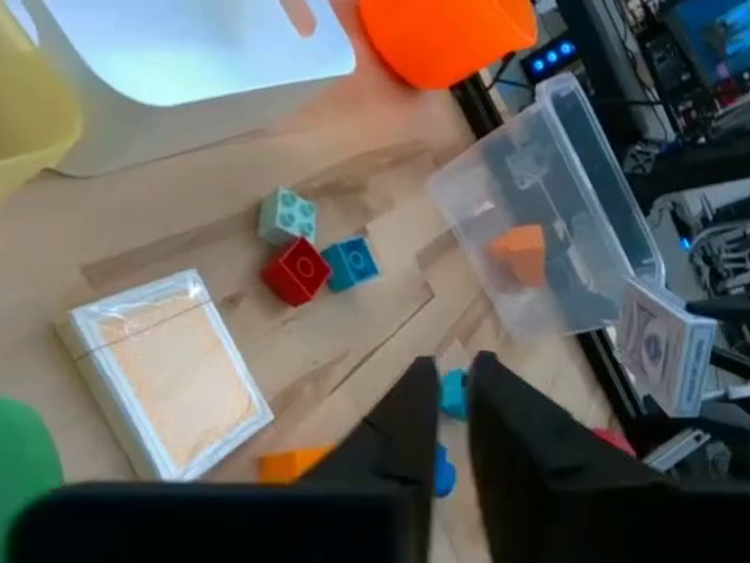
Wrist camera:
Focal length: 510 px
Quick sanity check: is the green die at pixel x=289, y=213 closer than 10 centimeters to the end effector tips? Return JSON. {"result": false}
